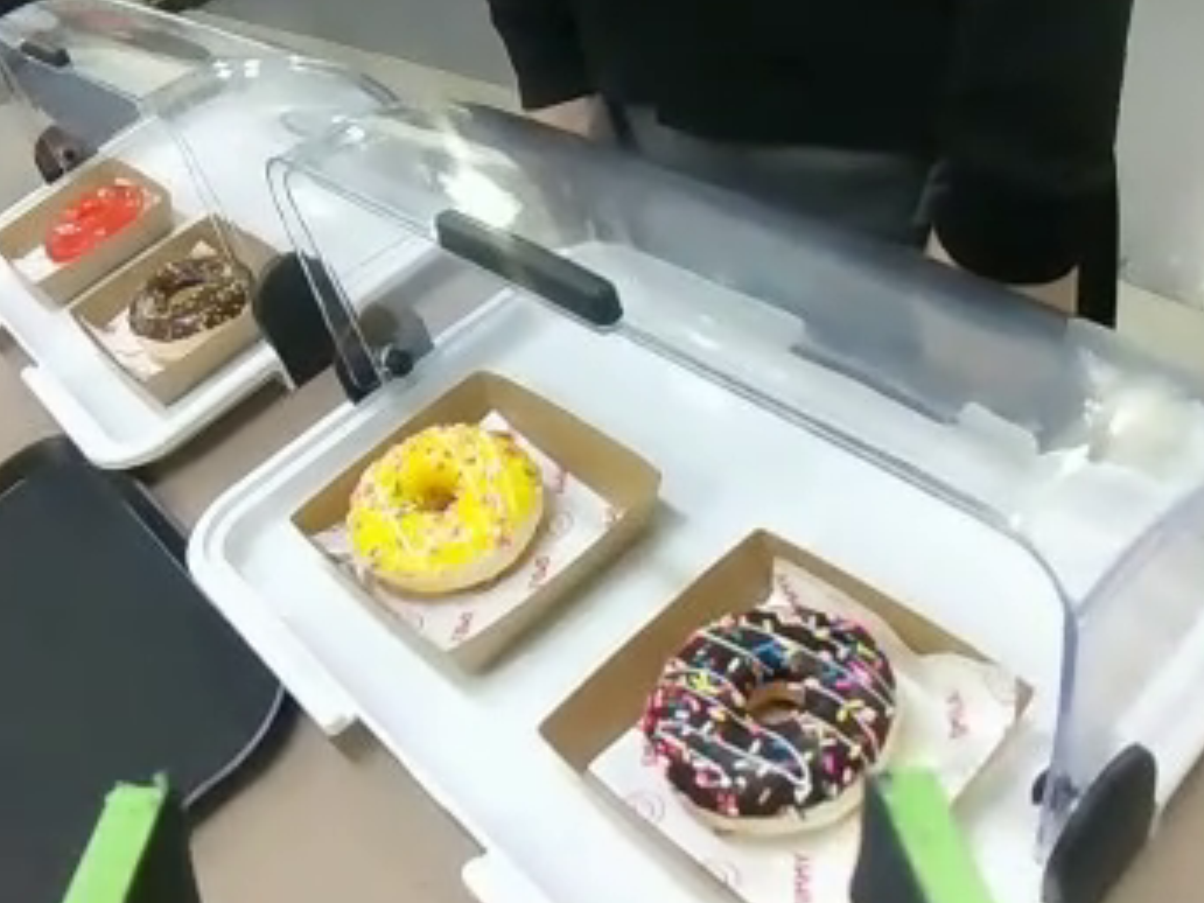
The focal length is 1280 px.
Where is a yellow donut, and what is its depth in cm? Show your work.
Position in the image: (446, 509)
Endpoints: (348, 529), (543, 490)
Size in the image = sqrt((543 - 348)**2 + (529 - 490)**2) = 199 px
Actual size ~ 9.2 cm
Distance from the camera = focal length * actual size / size in the image = 1280 * 9.2 / 199 = 59.2 cm
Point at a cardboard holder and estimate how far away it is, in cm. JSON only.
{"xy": [624, 477], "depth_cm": 55.4}
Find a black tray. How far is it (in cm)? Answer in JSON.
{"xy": [33, 659], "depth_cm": 69.7}
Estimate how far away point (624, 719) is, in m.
0.478
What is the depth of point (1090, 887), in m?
0.356
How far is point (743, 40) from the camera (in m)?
0.573
